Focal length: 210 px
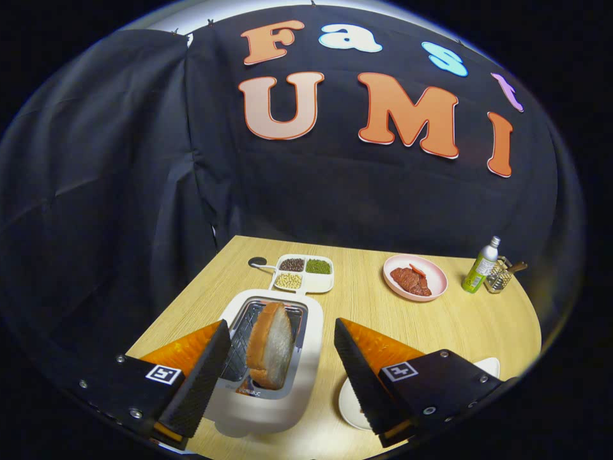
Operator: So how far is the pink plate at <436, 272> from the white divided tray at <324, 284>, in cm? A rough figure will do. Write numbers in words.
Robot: thirty-seven centimetres
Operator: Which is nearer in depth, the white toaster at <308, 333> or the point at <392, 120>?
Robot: the white toaster at <308, 333>
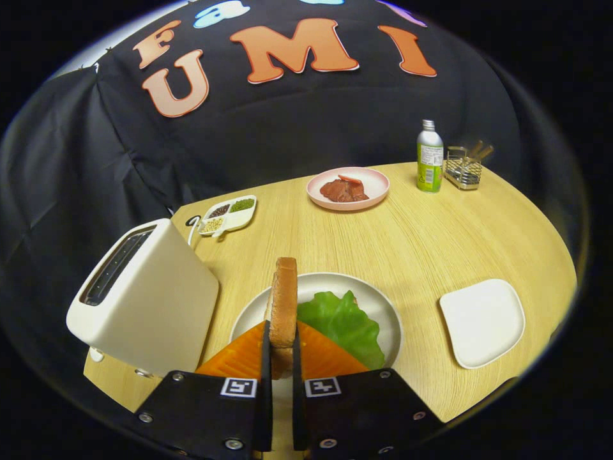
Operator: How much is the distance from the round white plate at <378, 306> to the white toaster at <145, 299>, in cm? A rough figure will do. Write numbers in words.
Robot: twenty-six centimetres
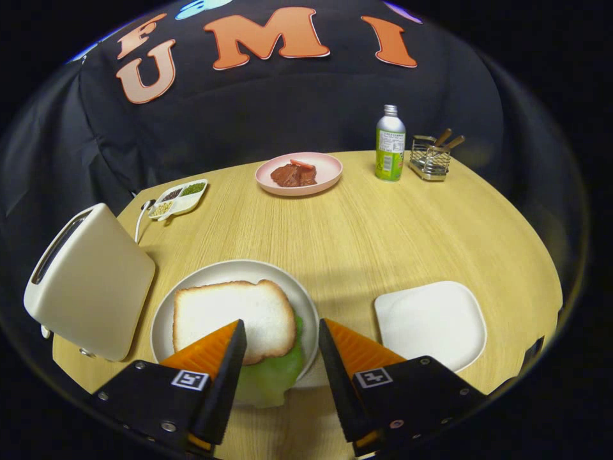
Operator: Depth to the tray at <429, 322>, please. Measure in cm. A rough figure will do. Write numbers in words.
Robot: nineteen centimetres
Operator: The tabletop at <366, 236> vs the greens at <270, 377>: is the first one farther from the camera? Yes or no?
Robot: yes
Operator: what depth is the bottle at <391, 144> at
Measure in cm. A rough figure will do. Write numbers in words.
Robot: thirty-nine centimetres
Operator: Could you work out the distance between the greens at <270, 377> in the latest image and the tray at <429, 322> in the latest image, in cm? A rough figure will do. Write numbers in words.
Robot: eighteen centimetres
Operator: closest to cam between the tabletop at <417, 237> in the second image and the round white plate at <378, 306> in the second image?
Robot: the round white plate
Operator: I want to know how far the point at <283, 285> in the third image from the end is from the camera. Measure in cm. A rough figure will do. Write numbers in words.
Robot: forty-eight centimetres
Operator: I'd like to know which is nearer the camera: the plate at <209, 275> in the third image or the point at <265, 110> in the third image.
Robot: the plate at <209, 275> in the third image
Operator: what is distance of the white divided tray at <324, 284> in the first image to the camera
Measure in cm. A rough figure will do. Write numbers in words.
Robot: fifty centimetres
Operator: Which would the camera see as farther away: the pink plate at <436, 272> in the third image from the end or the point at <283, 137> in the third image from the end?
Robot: the point at <283, 137> in the third image from the end
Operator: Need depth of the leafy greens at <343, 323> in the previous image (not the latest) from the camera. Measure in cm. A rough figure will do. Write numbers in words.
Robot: twenty centimetres
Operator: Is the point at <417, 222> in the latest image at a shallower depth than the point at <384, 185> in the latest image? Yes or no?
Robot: yes
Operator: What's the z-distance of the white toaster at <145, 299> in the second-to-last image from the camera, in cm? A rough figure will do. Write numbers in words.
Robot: sixteen centimetres
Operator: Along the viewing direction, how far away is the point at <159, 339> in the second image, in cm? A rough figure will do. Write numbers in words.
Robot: fifteen centimetres
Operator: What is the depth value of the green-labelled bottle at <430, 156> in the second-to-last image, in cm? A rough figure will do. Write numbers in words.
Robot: thirty-nine centimetres
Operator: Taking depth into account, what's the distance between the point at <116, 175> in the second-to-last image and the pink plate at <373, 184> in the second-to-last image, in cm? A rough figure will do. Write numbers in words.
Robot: one hundred one centimetres
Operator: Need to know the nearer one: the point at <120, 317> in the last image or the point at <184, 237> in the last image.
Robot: the point at <120, 317> in the last image
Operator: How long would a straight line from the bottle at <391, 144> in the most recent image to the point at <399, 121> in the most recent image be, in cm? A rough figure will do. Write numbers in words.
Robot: seven centimetres
